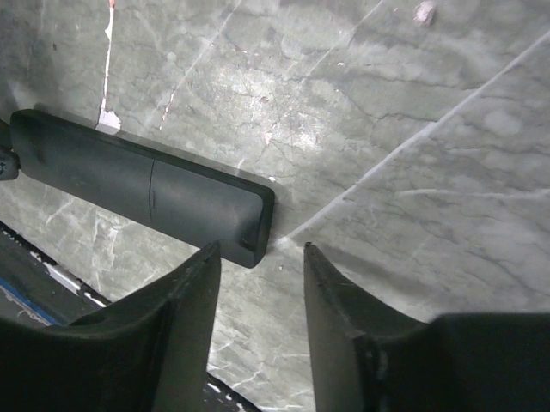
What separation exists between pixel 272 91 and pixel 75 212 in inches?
6.16

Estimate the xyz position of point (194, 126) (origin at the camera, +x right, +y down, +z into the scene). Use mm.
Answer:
(-35, -34, 161)

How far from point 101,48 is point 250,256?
0.114m

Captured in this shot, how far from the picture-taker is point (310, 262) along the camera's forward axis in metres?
0.120

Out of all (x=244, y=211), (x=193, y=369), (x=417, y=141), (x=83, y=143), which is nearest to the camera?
(x=193, y=369)

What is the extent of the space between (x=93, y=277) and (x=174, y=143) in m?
0.133

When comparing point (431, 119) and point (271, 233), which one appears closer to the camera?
point (431, 119)

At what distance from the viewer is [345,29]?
0.120 meters

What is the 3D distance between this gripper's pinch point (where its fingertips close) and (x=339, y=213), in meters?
0.035

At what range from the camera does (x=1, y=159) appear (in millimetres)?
179

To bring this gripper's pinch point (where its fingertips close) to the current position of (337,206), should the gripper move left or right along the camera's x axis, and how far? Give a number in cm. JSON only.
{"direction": "right", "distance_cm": 3.1}

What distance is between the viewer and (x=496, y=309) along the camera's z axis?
5.44 inches

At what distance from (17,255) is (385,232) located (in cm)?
27.7

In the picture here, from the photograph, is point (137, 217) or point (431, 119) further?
point (137, 217)

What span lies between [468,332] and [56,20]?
0.205 meters

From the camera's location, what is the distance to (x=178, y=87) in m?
0.157

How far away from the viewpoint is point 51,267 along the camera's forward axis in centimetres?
26.7

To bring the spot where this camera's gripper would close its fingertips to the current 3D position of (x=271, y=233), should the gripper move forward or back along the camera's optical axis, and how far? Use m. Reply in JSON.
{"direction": "forward", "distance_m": 0.019}

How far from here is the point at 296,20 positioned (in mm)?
125

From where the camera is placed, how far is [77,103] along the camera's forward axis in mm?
186

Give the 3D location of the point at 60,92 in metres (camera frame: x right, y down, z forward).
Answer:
(-0.109, -0.058, 0.188)

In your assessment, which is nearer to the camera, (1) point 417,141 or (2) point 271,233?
(1) point 417,141

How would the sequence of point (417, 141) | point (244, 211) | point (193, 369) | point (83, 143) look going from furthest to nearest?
point (83, 143) → point (244, 211) → point (417, 141) → point (193, 369)

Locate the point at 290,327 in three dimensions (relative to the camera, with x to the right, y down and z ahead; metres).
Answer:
(0.008, 0.061, 0.188)

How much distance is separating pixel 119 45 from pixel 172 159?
53mm

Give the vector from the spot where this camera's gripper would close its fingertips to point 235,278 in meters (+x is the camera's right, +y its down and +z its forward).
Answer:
(-0.015, 0.019, 0.041)

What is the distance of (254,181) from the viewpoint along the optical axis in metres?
0.160
